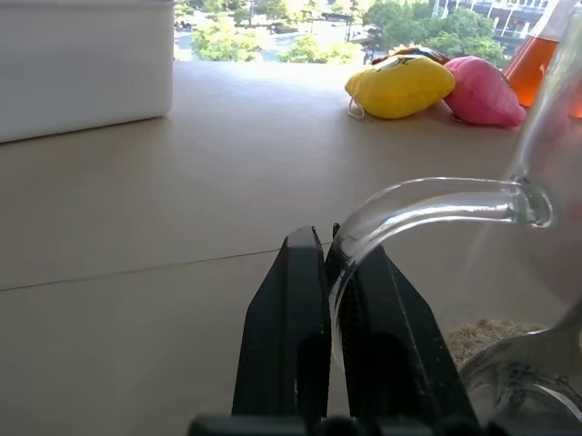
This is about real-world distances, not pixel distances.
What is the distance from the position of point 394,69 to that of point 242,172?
0.634ft

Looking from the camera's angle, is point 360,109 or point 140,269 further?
point 360,109

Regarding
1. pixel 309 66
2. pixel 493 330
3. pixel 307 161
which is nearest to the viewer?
pixel 493 330

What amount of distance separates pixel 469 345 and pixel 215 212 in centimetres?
14.1

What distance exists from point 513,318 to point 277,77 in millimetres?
389

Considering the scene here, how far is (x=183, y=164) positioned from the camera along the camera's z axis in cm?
24.4

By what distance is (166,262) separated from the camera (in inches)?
6.43

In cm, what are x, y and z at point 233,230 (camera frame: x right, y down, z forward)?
(-3.4, 0.6, 18.7)

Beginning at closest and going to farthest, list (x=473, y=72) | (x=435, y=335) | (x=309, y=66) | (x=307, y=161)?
(x=435, y=335) → (x=307, y=161) → (x=473, y=72) → (x=309, y=66)

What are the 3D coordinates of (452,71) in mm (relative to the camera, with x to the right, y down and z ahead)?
(157, -149, 348)

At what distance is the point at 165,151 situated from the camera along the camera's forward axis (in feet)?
0.85

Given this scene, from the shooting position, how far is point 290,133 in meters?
0.30

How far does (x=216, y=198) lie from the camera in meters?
0.21

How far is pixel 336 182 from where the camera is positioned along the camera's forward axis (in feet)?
0.78

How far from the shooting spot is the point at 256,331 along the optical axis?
0.210ft

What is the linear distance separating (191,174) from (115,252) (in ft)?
0.27

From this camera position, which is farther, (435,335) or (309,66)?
(309,66)

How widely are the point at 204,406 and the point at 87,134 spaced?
0.24m

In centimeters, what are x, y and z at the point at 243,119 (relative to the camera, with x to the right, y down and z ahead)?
(-4.9, -9.2, 32.0)

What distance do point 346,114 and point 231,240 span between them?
0.735ft

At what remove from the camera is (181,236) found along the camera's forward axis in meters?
0.18

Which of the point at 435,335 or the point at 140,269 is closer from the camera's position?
the point at 435,335

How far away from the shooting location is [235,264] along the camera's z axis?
0.17 meters
